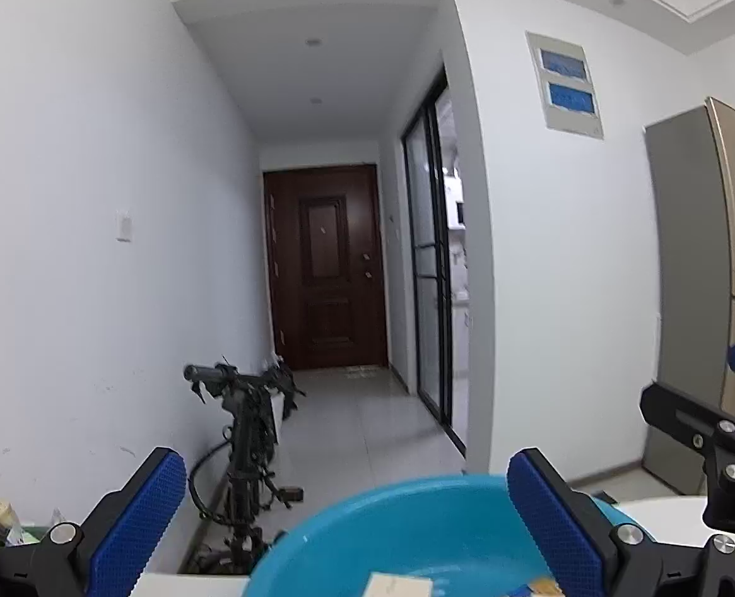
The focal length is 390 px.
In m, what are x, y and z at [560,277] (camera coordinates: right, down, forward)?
(0.779, -0.100, 1.431)

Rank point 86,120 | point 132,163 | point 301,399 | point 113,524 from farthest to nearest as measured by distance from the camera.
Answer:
point 301,399
point 132,163
point 86,120
point 113,524

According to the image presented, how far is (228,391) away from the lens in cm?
80.9

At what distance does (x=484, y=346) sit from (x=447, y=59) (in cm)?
134.3

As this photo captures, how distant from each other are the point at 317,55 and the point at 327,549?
98.74 inches

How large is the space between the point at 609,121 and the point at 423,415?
225.7cm

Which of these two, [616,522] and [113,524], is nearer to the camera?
[113,524]

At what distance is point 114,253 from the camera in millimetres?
969

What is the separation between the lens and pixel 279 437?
8.069 feet

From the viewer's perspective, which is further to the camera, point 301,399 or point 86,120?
point 301,399

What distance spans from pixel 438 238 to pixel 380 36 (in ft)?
4.30

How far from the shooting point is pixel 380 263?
400.6cm

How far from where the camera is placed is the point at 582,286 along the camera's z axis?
1442 mm

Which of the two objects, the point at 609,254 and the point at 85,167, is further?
the point at 609,254

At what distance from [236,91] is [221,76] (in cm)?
28.5

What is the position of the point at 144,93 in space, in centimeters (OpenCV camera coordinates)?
(-79.1, -77.9, 110.3)

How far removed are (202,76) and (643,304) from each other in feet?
8.30

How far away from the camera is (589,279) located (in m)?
1.44

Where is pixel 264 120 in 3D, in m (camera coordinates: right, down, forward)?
(-0.873, -1.584, 3.070)

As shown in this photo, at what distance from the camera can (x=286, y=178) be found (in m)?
3.86

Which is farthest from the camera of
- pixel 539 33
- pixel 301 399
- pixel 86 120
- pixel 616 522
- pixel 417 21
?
pixel 301 399

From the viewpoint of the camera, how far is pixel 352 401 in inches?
123.52

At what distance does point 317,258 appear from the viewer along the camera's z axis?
12.955 feet
